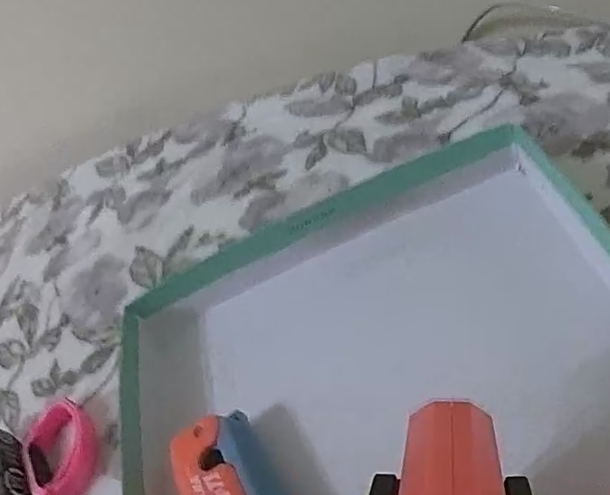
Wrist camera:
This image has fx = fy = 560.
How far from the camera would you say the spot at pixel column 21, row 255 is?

About 0.483 m from the camera.

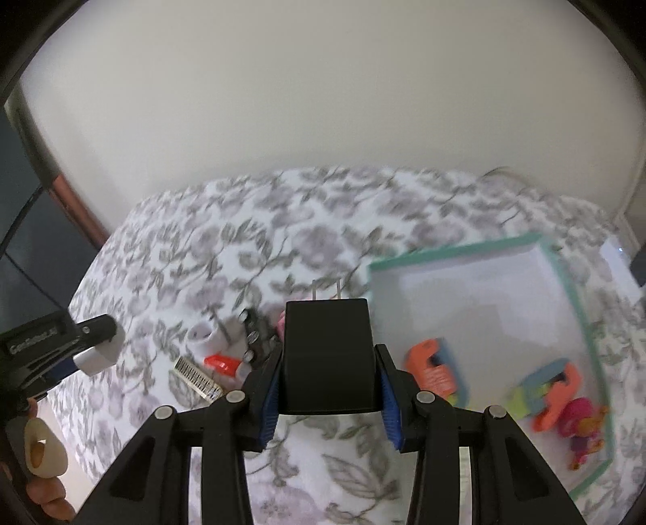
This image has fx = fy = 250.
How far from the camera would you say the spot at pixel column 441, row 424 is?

About 0.060 m from the camera.

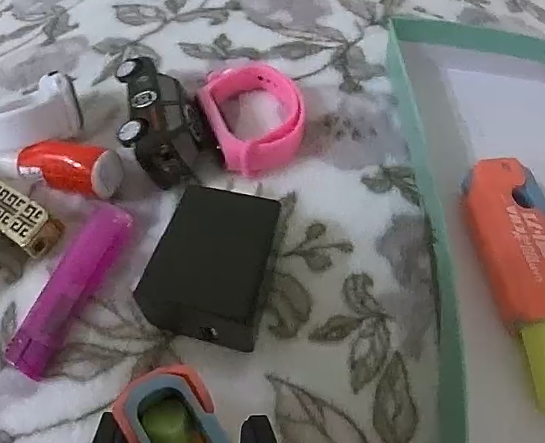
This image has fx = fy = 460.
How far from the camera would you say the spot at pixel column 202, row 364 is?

About 0.160 m from the camera.

